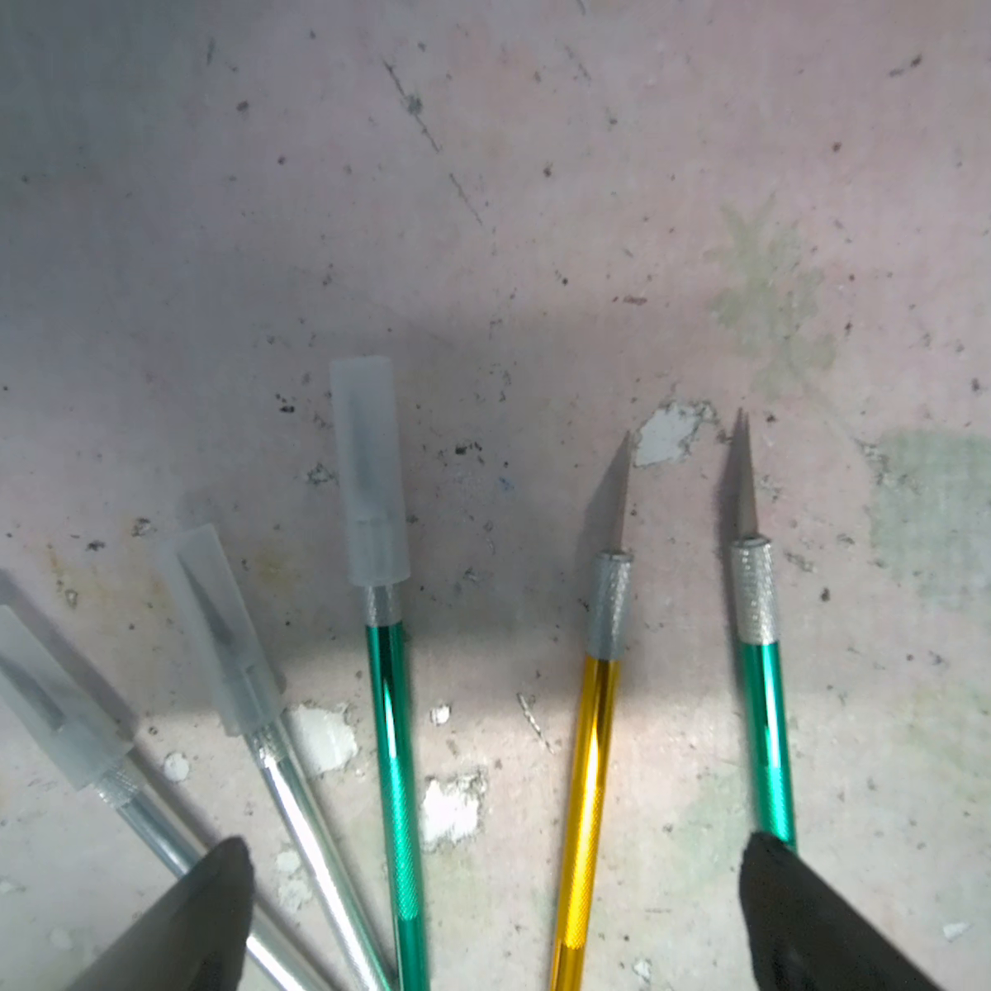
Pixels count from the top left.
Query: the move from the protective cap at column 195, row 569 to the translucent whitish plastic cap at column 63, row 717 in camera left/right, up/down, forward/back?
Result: left: 3.0 cm, down: 2.9 cm, forward: 0.4 cm
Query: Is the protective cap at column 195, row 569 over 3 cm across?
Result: no
